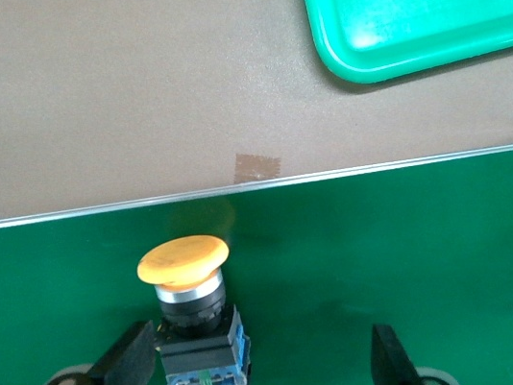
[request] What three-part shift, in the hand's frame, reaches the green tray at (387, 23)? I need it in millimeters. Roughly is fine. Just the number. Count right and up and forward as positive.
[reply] [72, 160, 86]
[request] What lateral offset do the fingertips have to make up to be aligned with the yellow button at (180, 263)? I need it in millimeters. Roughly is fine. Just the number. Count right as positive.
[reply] -36
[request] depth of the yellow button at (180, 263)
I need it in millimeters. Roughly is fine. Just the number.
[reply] 158
